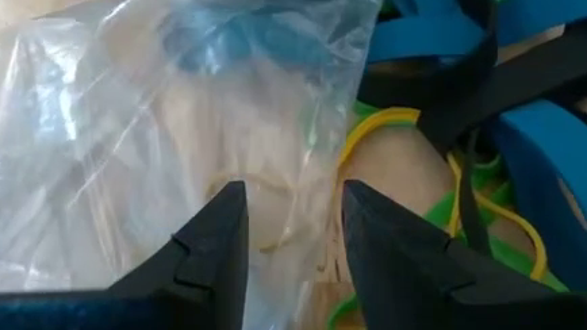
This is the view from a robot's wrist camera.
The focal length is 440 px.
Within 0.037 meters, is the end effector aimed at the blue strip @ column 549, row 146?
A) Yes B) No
B

